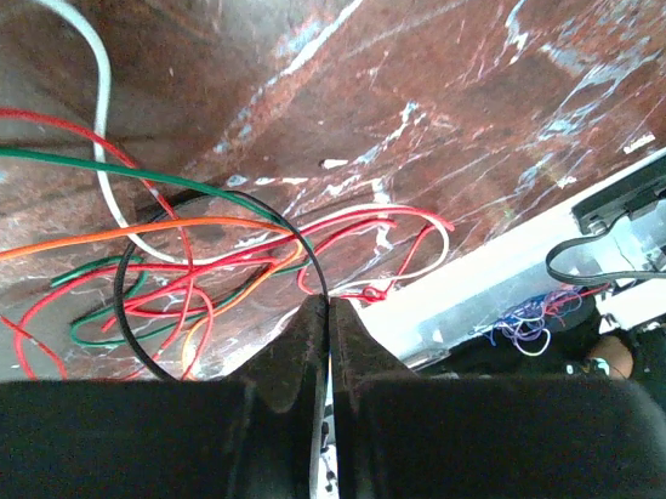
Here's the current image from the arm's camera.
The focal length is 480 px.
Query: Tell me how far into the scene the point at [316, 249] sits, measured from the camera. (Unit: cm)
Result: ~21.0 centimeters
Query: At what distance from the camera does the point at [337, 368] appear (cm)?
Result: ~8.7 centimeters
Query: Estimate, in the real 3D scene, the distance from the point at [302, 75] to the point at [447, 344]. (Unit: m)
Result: ~0.701 meters
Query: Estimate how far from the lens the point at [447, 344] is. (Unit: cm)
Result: ~75.8 centimeters
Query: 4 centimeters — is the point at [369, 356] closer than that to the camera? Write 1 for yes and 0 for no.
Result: 0
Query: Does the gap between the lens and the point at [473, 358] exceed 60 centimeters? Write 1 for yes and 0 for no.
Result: 1
